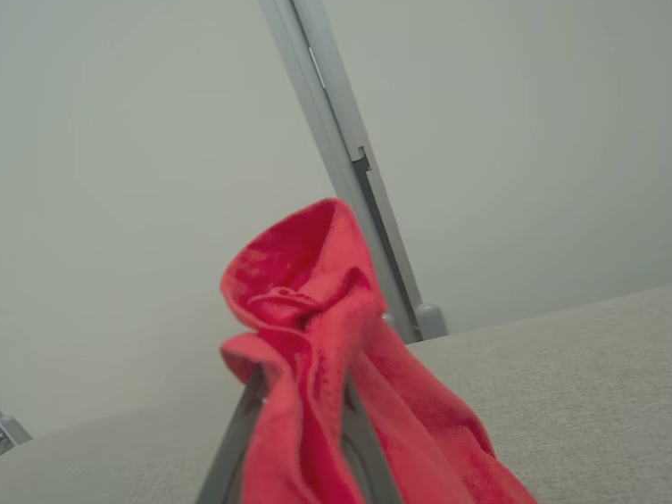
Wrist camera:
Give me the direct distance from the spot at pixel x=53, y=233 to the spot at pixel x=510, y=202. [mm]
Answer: 747 mm.
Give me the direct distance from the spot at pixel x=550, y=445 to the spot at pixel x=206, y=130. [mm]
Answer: 587 mm.
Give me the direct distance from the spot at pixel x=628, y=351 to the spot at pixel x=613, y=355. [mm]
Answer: 9 mm.
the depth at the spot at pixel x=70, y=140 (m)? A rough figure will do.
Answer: 0.68 m.
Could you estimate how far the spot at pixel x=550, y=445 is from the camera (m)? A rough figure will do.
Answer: 0.24 m.
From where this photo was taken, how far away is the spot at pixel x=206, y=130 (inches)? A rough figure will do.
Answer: 26 in.
